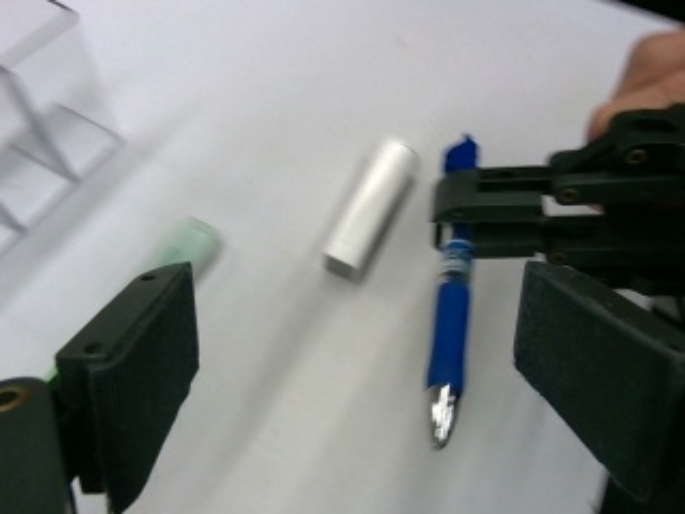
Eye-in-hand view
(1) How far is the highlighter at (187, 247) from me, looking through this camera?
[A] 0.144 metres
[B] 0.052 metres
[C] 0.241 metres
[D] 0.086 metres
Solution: [C] 0.241 metres
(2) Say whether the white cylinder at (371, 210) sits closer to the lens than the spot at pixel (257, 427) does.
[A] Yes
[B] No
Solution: [B] No
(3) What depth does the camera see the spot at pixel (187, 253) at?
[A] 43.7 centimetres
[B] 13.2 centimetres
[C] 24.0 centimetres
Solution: [C] 24.0 centimetres
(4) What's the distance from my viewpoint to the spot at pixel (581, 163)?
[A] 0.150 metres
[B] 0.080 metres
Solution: [A] 0.150 metres
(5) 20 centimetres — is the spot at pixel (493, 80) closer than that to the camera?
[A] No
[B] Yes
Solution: [A] No
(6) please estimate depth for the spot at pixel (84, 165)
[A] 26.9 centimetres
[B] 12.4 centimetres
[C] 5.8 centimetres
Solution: [A] 26.9 centimetres
